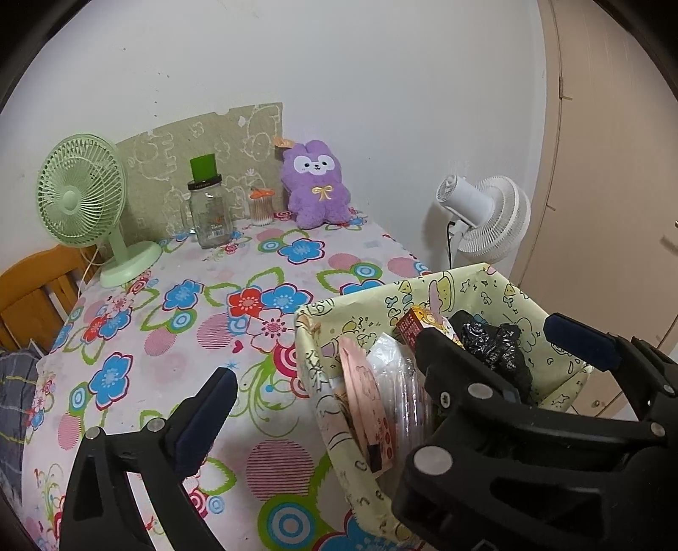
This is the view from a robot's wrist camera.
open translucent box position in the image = Not found.
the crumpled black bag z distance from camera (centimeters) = 19.3
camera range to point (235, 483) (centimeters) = 16.1
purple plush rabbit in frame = YES.
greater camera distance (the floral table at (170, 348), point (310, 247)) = point (310, 247)
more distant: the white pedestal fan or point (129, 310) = white pedestal fan
